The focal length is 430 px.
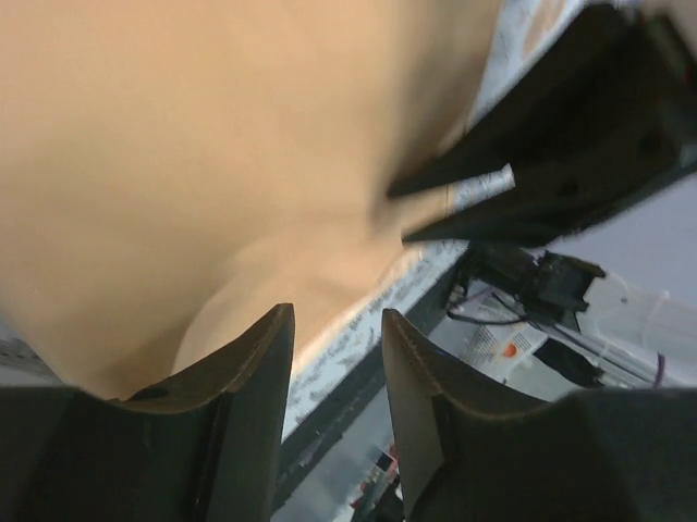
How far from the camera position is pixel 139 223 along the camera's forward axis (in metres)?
0.112

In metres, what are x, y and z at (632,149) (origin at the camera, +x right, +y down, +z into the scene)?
(0.111, -0.044, 0.161)

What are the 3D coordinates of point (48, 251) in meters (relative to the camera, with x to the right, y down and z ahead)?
(-0.066, -0.003, 0.096)

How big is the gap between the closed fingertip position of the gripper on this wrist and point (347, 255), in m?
0.081

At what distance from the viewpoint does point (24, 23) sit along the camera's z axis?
7.4 centimetres

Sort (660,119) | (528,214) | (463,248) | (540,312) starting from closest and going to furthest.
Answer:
(660,119), (528,214), (463,248), (540,312)

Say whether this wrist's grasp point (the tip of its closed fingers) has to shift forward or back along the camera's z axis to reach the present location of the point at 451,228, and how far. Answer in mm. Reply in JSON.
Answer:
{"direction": "forward", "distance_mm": 63}

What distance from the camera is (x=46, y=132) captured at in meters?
0.084

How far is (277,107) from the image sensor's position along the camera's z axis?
0.430 feet

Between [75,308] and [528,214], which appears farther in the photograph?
[528,214]

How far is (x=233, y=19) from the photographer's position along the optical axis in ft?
0.344

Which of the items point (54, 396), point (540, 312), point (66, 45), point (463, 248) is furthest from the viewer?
point (540, 312)

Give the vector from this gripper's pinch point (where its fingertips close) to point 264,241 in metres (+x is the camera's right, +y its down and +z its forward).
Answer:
(-0.027, -0.027, 0.012)

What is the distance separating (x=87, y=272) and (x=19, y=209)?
24 mm

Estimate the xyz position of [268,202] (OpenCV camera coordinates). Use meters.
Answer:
(-0.025, -0.022, 0.151)

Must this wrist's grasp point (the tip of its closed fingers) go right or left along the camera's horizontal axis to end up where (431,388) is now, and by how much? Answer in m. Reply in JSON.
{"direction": "right", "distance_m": 0.018}

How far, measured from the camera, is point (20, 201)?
87 millimetres

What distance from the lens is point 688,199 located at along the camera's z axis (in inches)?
25.07

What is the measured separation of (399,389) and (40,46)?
10.0 cm

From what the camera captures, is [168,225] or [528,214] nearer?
[168,225]

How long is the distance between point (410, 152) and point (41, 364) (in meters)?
0.184

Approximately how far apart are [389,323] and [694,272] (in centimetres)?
76.4

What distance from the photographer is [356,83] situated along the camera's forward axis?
0.517 feet

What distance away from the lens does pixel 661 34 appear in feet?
0.511

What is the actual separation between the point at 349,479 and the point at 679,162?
0.621 meters

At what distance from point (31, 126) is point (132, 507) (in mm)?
75

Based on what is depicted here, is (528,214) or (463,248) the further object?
(463,248)
